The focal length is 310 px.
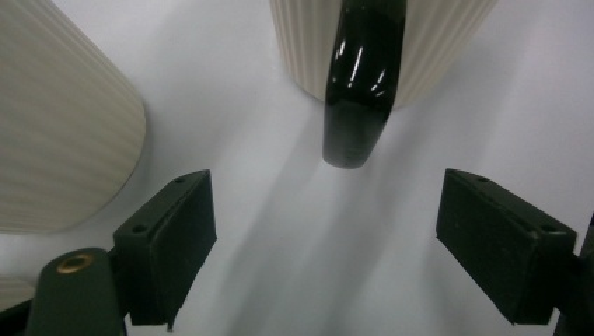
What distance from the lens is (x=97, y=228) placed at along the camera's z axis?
135 mm

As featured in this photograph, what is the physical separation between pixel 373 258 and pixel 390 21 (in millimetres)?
94

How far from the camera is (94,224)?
0.445 ft

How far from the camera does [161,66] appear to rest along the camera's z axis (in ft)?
0.525

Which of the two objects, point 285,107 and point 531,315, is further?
point 285,107

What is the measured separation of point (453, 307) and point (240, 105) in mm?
129

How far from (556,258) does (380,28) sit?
5.9cm

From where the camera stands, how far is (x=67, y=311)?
4.9 cm

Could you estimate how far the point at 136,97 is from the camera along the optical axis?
5.62 inches

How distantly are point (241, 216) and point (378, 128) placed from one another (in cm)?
8.4

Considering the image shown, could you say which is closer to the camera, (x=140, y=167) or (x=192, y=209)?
(x=192, y=209)

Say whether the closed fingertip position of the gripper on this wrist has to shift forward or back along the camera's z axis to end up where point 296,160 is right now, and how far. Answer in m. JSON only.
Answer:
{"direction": "forward", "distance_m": 0.028}

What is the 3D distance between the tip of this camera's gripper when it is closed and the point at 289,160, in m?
0.033

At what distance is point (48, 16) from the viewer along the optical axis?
9.1 cm

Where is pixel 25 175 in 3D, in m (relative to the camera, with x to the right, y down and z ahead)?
(-0.082, 0.002, 0.091)

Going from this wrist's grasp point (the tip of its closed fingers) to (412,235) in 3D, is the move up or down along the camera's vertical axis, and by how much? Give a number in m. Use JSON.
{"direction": "down", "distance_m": 0.021}

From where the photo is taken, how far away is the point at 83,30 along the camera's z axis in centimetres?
17.0

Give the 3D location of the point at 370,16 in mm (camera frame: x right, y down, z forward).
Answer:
(15, -32, 63)

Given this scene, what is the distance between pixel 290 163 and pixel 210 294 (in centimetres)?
6.6

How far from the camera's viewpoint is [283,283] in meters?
0.125

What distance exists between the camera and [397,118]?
14.5cm

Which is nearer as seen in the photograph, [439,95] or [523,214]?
[523,214]

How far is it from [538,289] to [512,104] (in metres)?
0.112

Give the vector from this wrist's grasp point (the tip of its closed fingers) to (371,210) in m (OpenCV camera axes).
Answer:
(0.023, 0.011, 0.019)

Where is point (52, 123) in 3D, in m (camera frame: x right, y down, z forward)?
(-0.075, -0.014, 0.092)
